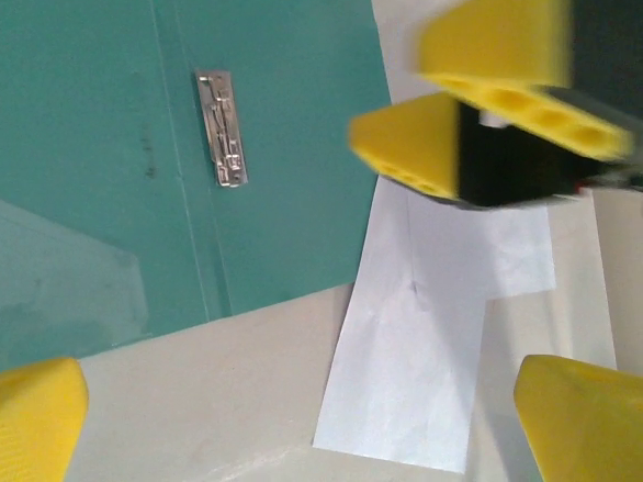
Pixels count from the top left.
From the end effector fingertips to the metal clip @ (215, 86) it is 31 cm.
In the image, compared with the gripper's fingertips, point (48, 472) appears lower.
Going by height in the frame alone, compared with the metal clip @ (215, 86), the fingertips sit lower.
